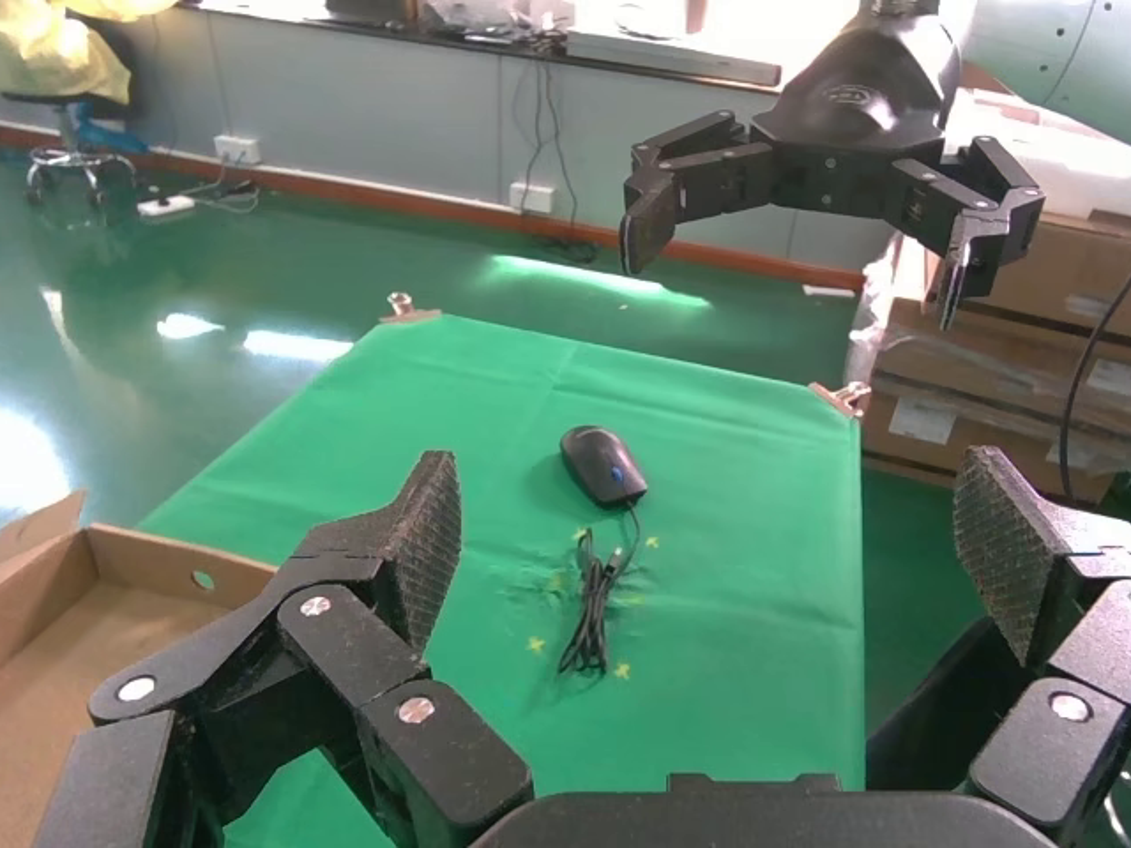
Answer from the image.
the black mouse distance to camera:
0.728 meters
the black mouse_width:
0.058 meters
longest extent of the black mouse:
0.096 meters
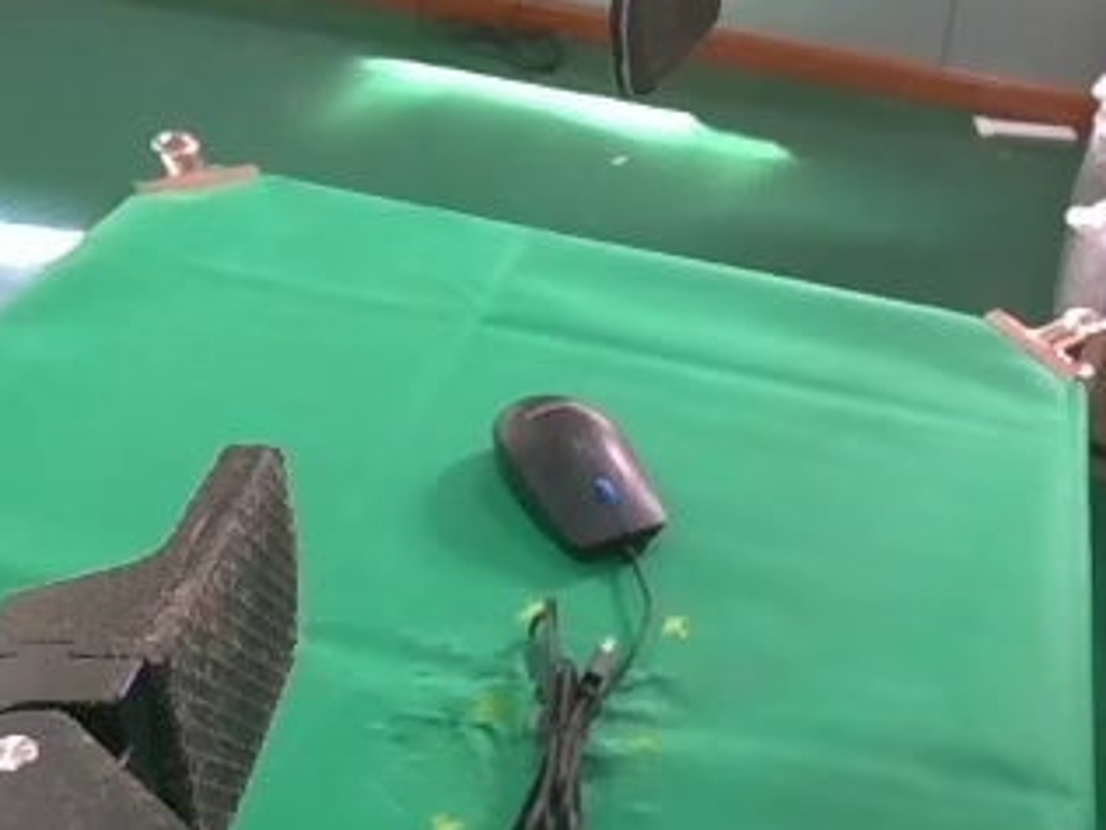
the black mouse distance to camera:
0.728 meters
